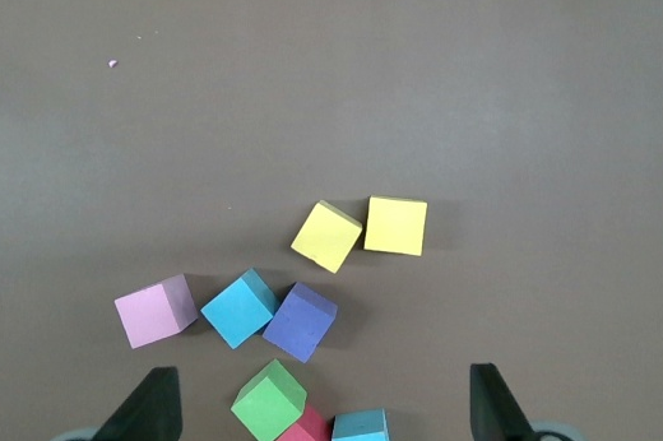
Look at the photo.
How would you describe where the green cube at pixel (269, 405) is, relative to the fingers, on all three gripper axes? Report lengths in millimetres. left: 87, down: 229, forward: 373
fingertips to the yellow cube at pixel (325, 240) under 200 mm? Answer yes or no. No.
Give the horizontal offset in the image from the fingertips to the light blue cube at pixel (246, 305). Report lengths in millimetres. left: 112
how far is the hand from the pink block at pixel (158, 311) at the finger tips
Report lengths in millimetres. Number only. 448
Forward gap along the gripper's axis between gripper tips and the light blue cube at pixel (246, 305)? Report lengths in millimetres. Number only. 382
